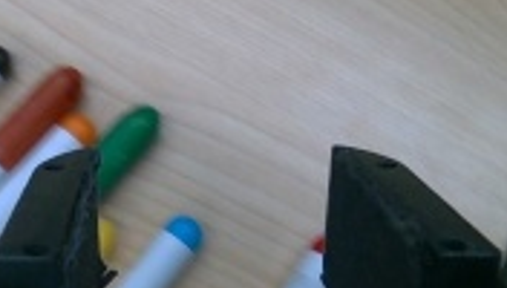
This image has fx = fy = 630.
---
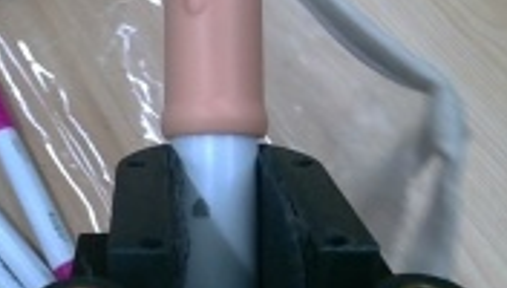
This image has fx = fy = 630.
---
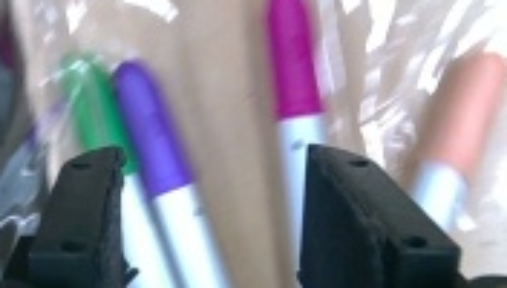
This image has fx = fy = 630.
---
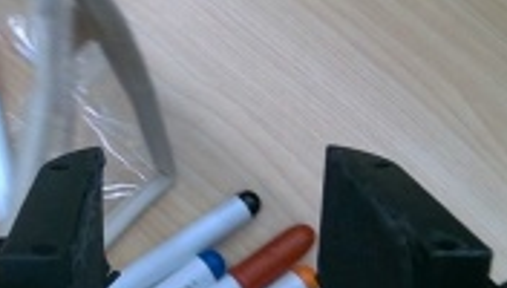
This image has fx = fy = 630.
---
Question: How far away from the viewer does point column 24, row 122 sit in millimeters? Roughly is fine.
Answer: Approx. 320 mm.

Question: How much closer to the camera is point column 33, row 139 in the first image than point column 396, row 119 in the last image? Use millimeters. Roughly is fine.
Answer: 133 mm.

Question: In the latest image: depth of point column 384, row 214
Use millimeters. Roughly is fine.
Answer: Approx. 84 mm.

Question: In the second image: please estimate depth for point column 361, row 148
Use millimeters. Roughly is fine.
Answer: Approx. 358 mm.

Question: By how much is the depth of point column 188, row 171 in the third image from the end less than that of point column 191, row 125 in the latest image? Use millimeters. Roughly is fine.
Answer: 226 mm.

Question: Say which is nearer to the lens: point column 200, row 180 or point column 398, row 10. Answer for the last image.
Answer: Point column 200, row 180.

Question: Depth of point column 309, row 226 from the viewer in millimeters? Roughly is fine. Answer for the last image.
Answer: Approx. 329 mm.

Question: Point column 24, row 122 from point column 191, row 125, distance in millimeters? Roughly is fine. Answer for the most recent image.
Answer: Approx. 89 mm.

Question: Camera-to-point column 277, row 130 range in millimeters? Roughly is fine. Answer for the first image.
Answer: Approx. 252 mm.

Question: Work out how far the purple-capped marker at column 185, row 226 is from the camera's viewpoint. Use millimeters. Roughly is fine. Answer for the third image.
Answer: Approx. 208 mm.

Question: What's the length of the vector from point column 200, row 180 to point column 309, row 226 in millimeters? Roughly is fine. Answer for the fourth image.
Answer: Approx. 61 mm.

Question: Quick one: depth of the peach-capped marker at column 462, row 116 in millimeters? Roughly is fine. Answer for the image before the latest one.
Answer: Approx. 232 mm.

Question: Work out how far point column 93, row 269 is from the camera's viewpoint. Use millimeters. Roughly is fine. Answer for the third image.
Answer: Approx. 71 mm.

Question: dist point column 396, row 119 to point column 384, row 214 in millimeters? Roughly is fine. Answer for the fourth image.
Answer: Approx. 283 mm.

